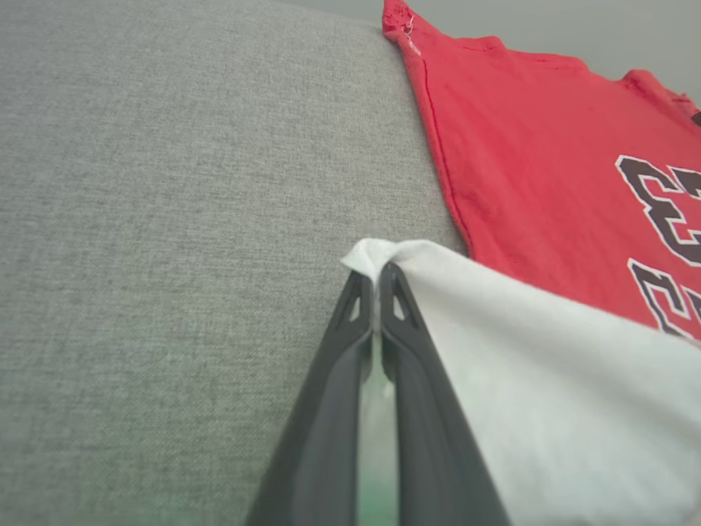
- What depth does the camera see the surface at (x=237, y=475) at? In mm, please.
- 96 mm
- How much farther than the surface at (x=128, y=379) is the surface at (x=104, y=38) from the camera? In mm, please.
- 77 mm
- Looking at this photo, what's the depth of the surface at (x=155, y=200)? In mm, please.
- 131 mm
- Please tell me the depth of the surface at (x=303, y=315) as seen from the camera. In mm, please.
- 120 mm
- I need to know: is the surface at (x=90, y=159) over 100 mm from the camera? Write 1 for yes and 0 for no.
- 1
